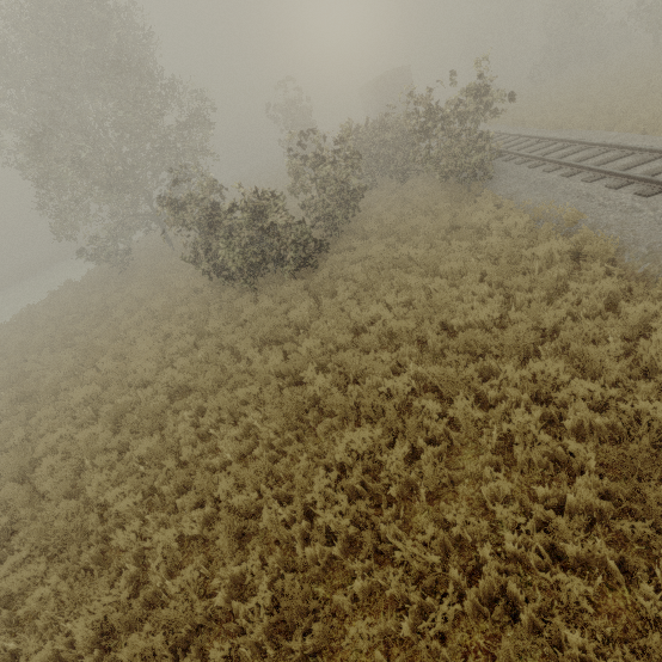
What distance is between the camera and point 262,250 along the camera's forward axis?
13.6 metres

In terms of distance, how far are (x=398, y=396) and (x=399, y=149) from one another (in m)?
15.3

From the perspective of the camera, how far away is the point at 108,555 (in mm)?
6409

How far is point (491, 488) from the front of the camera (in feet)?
16.1

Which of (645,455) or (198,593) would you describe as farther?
(198,593)

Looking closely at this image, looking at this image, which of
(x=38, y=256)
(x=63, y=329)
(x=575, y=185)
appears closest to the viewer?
(x=575, y=185)

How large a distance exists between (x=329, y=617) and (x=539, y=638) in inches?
88.6

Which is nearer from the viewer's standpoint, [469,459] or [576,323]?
[469,459]

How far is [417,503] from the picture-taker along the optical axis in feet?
17.0

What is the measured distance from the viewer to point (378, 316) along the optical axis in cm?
935

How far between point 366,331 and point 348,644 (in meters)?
6.27

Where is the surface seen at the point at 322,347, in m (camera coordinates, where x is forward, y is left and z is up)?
(9.04, 0.21, -0.37)

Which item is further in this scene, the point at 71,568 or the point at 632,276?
the point at 632,276

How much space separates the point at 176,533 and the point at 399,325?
5.43 metres

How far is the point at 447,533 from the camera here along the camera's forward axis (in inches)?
182

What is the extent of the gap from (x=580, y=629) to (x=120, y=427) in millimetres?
9777

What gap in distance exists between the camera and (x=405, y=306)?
969 centimetres

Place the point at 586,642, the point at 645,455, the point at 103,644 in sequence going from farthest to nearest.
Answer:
1. the point at 103,644
2. the point at 645,455
3. the point at 586,642

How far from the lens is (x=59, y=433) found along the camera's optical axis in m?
9.38

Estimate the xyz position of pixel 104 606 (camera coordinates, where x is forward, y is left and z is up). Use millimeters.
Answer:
(5216, 3010, -3650)
